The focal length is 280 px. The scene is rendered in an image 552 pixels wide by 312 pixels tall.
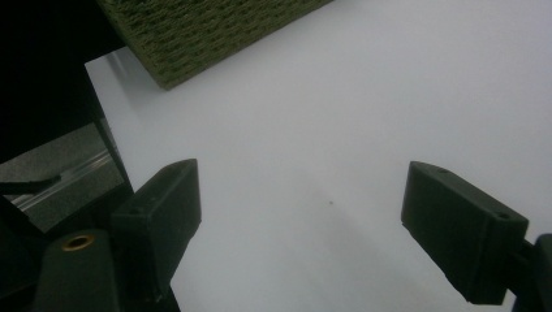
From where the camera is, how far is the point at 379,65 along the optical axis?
1.017 feet

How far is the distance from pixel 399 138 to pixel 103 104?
360 millimetres

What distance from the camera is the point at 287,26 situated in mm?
405

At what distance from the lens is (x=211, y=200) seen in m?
0.242

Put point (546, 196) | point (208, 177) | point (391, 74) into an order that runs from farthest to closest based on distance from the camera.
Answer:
point (391, 74)
point (208, 177)
point (546, 196)

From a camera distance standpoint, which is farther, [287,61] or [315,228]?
[287,61]

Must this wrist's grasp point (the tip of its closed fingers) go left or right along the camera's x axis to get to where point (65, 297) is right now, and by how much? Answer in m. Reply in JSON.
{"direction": "left", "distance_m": 0.045}

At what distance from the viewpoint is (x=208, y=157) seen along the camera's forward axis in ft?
0.898

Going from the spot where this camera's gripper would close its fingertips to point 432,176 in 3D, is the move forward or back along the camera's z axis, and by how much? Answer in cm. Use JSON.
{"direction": "back", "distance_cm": 2.6}

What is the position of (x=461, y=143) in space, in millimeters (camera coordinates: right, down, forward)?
(150, -10, 227)

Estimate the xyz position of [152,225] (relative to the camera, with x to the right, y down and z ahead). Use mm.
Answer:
(-29, 16, 66)

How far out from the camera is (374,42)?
34.1 centimetres

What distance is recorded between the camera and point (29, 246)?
26.8 cm

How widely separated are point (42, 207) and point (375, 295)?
4.514ft

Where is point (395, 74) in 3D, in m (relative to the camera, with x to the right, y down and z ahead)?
(0.125, -0.085, 0.296)

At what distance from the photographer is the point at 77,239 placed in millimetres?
65

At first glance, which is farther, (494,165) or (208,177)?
(208,177)

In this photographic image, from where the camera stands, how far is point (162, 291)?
2.75 inches

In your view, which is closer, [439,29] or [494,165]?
[494,165]

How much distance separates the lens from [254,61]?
0.365m

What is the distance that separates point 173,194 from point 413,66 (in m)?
0.299

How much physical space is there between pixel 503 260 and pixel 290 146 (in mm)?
202

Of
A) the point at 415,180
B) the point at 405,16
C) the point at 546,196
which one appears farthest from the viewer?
the point at 405,16

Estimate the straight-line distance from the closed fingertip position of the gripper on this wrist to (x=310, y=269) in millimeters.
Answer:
105

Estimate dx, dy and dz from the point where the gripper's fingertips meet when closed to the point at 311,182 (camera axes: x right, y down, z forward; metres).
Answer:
(0.021, 0.016, 0.120)

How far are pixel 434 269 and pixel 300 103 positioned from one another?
19.0 centimetres

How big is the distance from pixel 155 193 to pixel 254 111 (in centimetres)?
23.5
